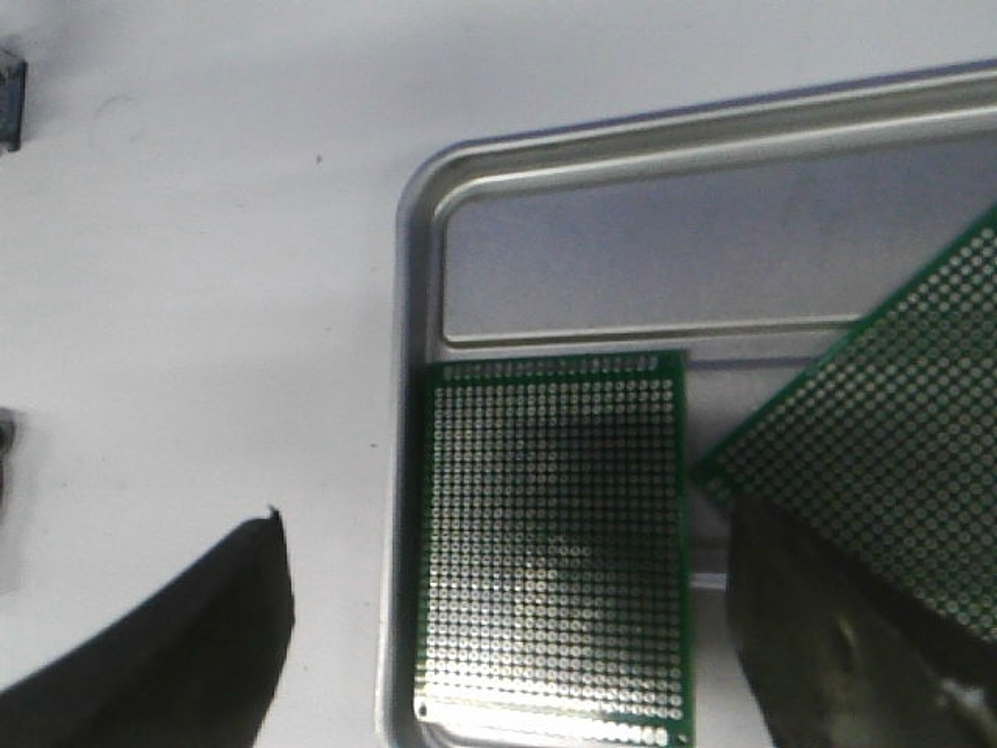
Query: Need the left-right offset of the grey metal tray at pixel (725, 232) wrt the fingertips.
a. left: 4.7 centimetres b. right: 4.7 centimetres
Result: b
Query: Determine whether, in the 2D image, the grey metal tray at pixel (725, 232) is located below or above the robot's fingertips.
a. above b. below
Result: a
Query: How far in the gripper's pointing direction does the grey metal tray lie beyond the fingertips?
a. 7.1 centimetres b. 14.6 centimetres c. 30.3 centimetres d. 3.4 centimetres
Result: a
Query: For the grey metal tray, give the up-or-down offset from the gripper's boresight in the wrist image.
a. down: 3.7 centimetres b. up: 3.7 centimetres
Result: b
